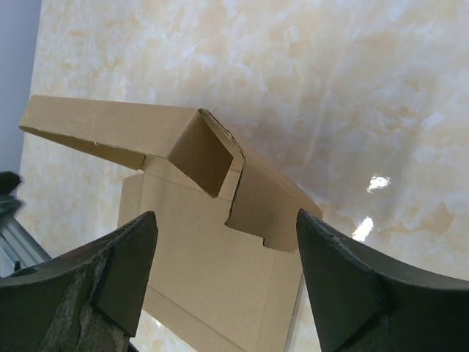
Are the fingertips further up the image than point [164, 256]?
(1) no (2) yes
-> 2
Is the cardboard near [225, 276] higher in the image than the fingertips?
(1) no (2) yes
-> 1
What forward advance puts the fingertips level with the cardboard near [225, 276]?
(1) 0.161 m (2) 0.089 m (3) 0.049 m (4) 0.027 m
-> 4
